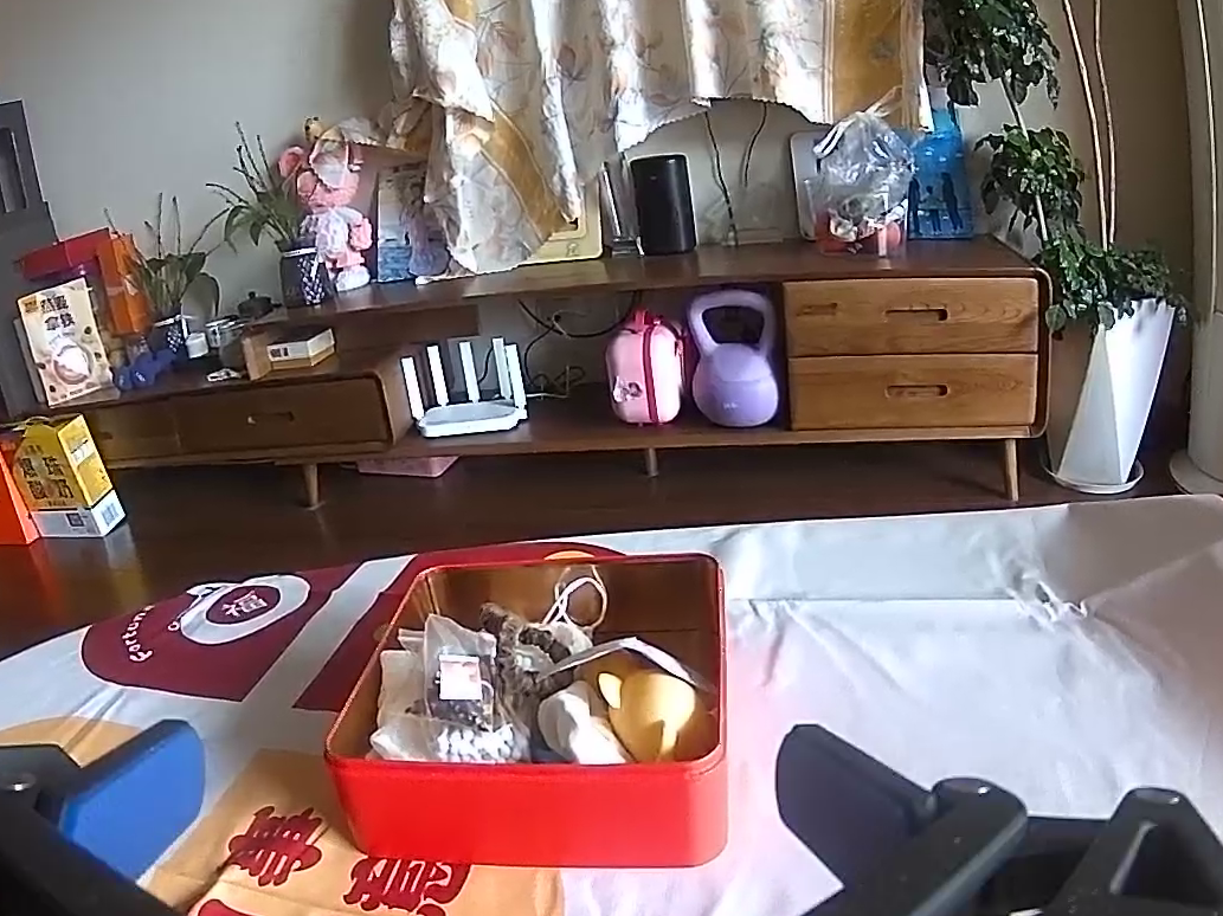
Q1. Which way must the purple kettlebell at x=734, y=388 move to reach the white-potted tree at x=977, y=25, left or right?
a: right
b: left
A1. a

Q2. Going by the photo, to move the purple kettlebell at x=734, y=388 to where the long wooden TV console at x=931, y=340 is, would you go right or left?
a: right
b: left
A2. a

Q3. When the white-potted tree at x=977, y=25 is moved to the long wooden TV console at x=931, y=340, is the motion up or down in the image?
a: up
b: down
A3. b

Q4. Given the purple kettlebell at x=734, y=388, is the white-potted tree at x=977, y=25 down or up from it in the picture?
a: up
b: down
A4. a

